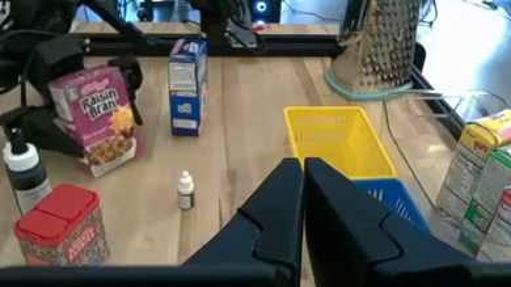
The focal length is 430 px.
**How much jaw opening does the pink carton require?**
Roughly 8.1 cm.

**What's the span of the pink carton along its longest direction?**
Roughly 12.8 cm at its longest.

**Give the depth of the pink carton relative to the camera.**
I'd say 49.9 cm.

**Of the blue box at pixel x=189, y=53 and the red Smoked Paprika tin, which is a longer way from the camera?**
The blue box lies farther out.

